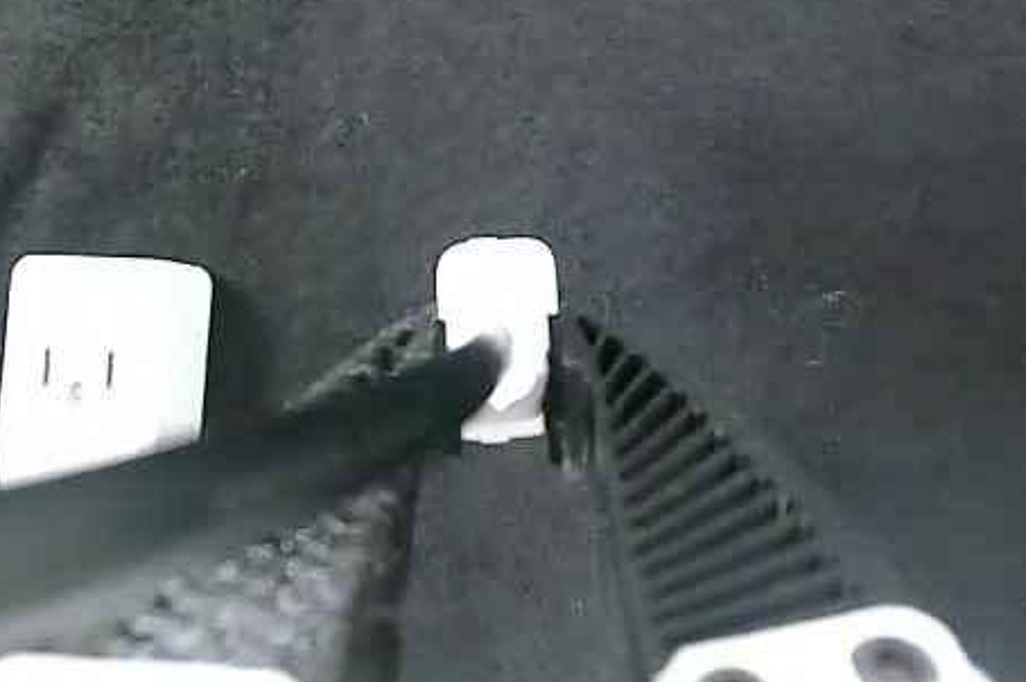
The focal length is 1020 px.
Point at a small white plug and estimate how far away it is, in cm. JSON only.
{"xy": [493, 319], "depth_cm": 12.5}
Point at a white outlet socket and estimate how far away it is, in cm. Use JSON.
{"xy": [102, 366], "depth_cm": 17.7}
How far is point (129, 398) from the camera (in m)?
0.18
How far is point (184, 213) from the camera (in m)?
0.20
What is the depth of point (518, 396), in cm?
12.2
